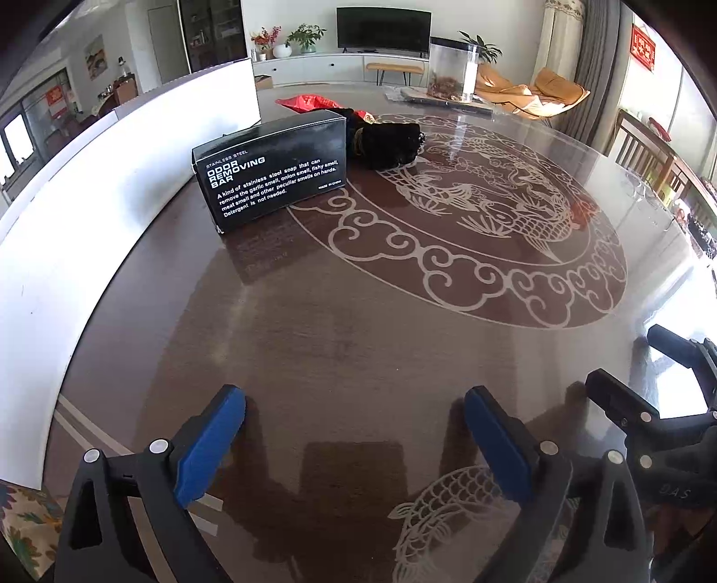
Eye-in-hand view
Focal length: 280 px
Input: Find the difference in distance from the camera, the surface at (280, 115) versus the surface at (170, 259). Report lengths in inches.
Output: 5.8 inches
Input: I'm wondering how far the surface at (560, 220) is from the surface at (170, 259). Report lengths in inches.
Output: 12.9 inches
Input: From where this photo was taken, how far away is the surface at (509, 308)? Report lengths in inches.
Output: 5.6 inches
Input: What distance separates the surface at (560, 220) from the camera? Report lengths in inches.
Output: 7.5 inches
